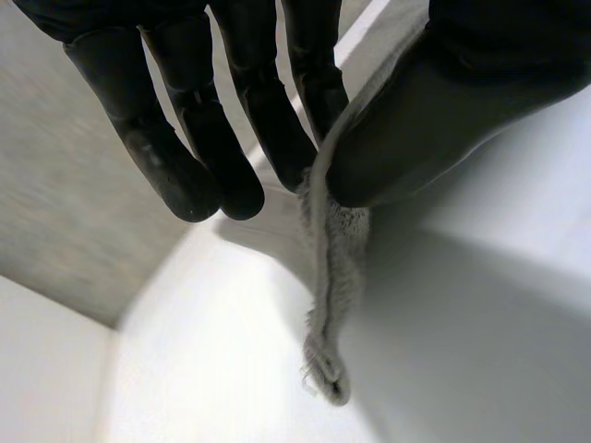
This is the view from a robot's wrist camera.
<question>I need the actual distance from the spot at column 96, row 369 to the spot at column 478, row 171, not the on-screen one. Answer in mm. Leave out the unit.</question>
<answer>507</answer>
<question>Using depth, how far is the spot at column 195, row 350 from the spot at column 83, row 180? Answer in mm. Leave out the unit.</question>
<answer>376</answer>
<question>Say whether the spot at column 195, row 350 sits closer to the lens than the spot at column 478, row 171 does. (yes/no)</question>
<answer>No.</answer>
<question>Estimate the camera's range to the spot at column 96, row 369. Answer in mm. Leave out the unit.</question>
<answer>473</answer>
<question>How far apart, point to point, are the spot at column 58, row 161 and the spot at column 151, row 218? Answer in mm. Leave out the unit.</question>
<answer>155</answer>
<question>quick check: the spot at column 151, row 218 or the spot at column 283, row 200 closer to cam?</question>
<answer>spot at column 283, row 200</answer>
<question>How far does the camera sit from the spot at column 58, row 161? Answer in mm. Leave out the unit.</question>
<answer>531</answer>
